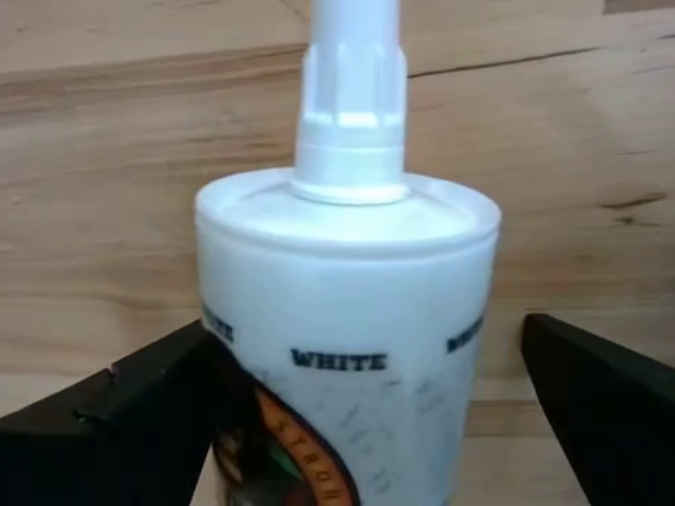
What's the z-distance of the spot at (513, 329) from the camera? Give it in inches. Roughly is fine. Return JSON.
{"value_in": 4}
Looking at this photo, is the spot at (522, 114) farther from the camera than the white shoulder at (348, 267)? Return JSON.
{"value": true}
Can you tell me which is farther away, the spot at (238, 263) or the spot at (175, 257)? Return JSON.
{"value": "spot at (175, 257)"}
